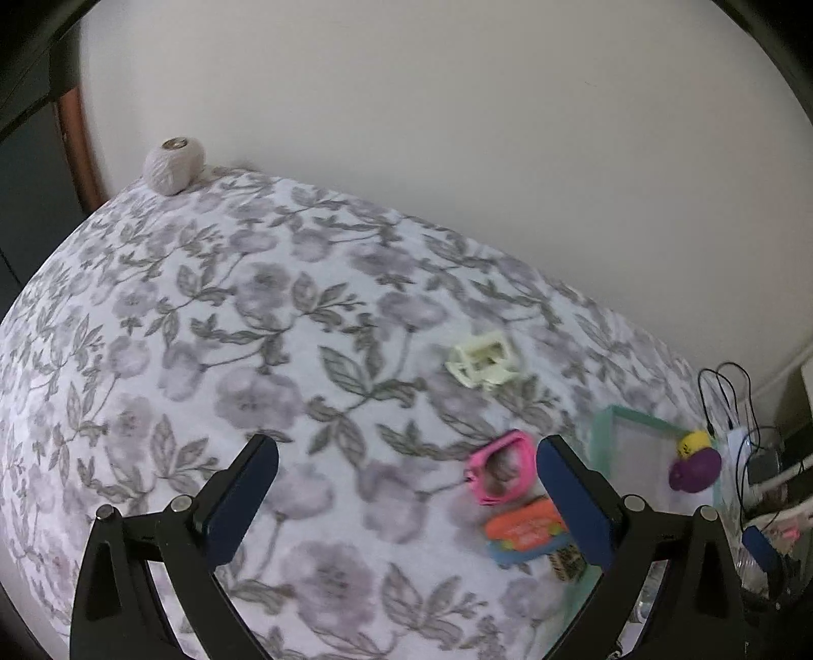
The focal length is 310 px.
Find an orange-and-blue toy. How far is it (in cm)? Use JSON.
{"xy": [524, 533], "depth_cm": 17.4}
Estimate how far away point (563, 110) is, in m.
0.24
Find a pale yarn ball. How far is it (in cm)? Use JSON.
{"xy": [174, 166], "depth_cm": 31.4}
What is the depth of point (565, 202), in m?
0.32
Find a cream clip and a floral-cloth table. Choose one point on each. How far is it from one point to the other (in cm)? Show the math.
Cream clip: pixel (483, 366), depth ~ 24.6 cm
Floral-cloth table: pixel (254, 325), depth ~ 25.8 cm
Gap in the image plane ~ 20.1 cm
Depth gap = 25.8 - 24.6 = 1.2 cm
Total distance = sqrt(gap in the image plane**2 + depth gap**2) = sqrt(20.1**2 + 1.2**2) = 20.1 cm
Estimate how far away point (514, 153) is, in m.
0.30
